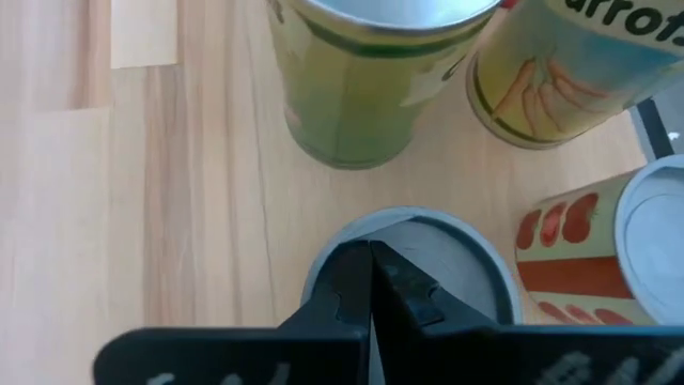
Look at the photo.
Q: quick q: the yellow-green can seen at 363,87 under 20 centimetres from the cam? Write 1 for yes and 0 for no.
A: 1
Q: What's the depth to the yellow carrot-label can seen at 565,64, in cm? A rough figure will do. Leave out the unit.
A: 13
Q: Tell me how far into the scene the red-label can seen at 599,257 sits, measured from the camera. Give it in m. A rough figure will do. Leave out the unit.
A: 0.12
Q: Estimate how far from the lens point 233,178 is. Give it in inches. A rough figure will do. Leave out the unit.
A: 8
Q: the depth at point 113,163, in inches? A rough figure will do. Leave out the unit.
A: 8
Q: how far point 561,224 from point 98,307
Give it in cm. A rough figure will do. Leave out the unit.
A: 23
